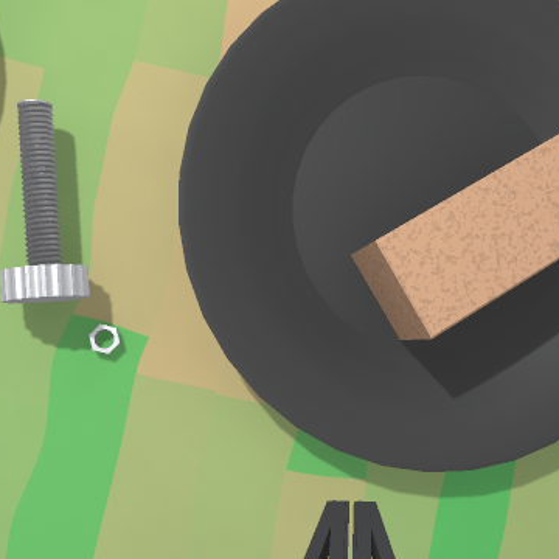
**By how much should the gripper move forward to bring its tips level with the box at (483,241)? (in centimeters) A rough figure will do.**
15 cm

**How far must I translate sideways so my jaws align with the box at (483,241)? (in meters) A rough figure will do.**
0.04 m right

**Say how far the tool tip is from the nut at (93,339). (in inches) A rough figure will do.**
7 in

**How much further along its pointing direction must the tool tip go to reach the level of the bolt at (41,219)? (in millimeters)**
147 mm

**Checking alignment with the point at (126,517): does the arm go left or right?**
left

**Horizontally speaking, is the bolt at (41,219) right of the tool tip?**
no

